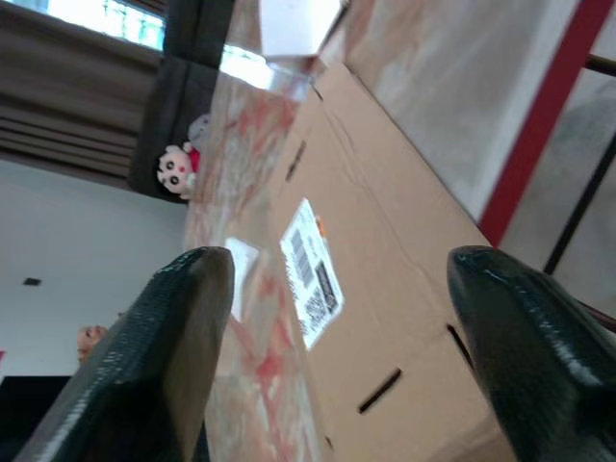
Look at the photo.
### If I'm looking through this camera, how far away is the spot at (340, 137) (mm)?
about 268 mm

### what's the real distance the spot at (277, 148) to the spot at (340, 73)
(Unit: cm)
about 13.9 cm

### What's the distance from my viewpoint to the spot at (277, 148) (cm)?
about 40.7 cm

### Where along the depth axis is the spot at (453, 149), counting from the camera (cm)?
about 17.3 cm

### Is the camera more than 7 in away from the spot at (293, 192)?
yes

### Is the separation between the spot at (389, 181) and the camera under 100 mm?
no

